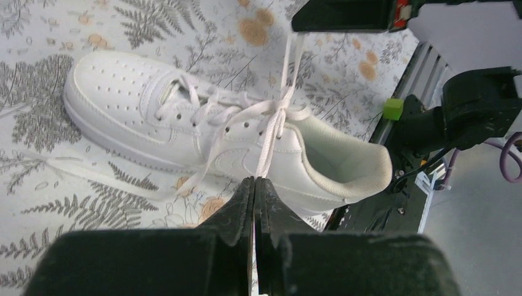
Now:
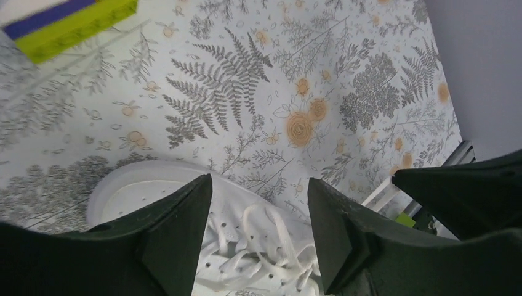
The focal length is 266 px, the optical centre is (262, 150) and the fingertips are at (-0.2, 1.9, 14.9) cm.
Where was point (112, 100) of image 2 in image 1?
[67, 10]
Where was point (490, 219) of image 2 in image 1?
out of view
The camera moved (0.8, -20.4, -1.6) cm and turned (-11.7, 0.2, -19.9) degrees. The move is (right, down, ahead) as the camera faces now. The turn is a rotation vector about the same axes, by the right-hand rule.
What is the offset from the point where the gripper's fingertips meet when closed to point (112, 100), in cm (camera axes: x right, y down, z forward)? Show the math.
In image 1: (67, 10)
Lens distortion: small
Corrected for the turn = (67, 10) rotated by (11.7, -0.2, 19.9) degrees = (111, -142)
Parallax in y = -142 - 100 = -242 px
Pixels from centre = -142 - 150 = -292 px
Depth = (focal length * move down - pixels from centre * move ahead) / parallax = (266 * (-20.4) - (-292) * (-1.6)) / (-242) = (-5426.4 - 467.2) / (-242) = -5893.6 / (-242) = 24.4 cm
Right of the camera = (x - centre x) * depth / focal length = (112 - 262) * 24.4 / 266 = -13.8 cm
Down from the camera = (y - centre y) * depth / focal length = (100 - 150) * 24.4 / 266 = -4.6 cm
Offset = (right, down, depth) - fingertips = (-13.8, -4.6, 24.4) - (-0.2, 1.9, 14.9) = (-13.6, -6.5, 9.5) cm
Would the fingertips close on that exact spot? no
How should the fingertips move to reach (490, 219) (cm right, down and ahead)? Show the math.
In image 1: out of view, so can't triangulate
Estimated depth ~ 21.1 cm
Right of the camera ~ 18.4 cm
Down from the camera ~ 5.6 cm
Offset = (right, down, depth) - fingertips = (18.4, 5.6, 21.1) - (-0.2, 1.9, 14.9) = (18.6, 3.7, 6.2) cm
Would the fingertips close on that exact spot? no
